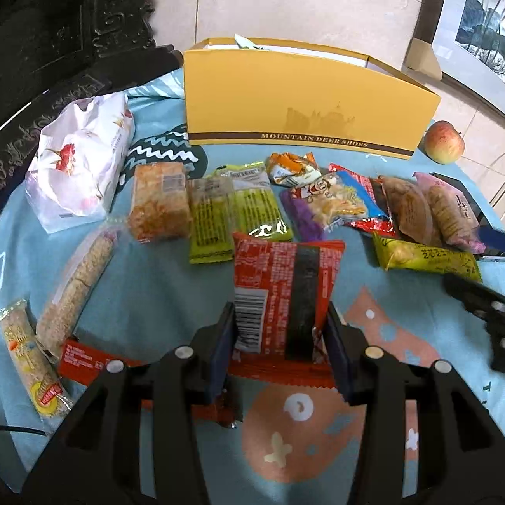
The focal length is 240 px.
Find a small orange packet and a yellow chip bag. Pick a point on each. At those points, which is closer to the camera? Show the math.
Small orange packet: at (283, 281), depth ≈ 11.0 cm
Yellow chip bag: at (393, 253), depth ≈ 17.3 cm
Depths: 11.0 < 17.3
Closer: small orange packet
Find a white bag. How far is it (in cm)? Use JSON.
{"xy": [93, 148], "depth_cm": 17.1}
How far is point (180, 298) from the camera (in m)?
0.152
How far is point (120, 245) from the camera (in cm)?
16.9
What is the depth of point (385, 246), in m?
0.180
